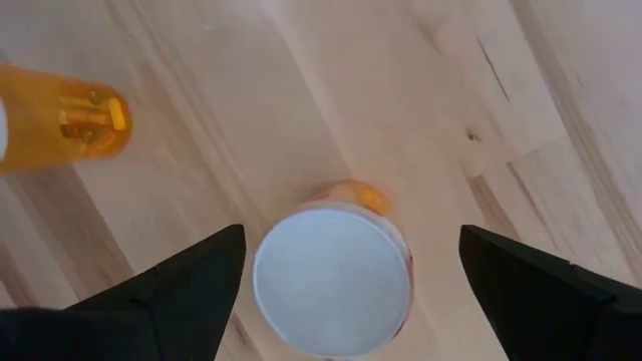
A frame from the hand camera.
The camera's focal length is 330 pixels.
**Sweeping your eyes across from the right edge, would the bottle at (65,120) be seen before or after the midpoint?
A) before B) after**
B

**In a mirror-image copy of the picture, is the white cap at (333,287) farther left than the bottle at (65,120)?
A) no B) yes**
B

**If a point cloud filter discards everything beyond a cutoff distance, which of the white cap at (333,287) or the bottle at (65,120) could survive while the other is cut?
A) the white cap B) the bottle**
A

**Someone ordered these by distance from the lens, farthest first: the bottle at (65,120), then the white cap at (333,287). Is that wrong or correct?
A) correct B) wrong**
A

